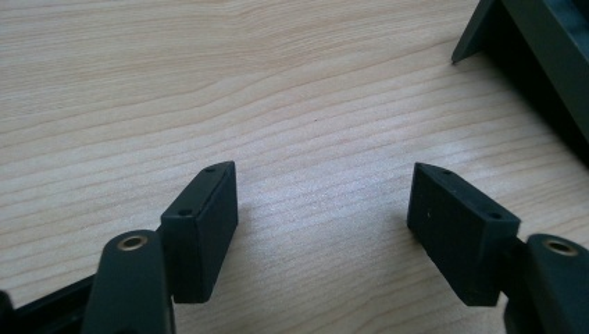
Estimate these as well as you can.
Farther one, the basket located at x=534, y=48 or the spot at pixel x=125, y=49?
The spot at pixel x=125, y=49
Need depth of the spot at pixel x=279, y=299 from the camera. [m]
0.098 m
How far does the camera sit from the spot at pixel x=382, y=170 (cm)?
12.1 cm
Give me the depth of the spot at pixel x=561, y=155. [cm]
12.4 cm
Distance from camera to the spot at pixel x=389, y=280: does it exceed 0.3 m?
Nope
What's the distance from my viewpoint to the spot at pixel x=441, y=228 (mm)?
76 mm
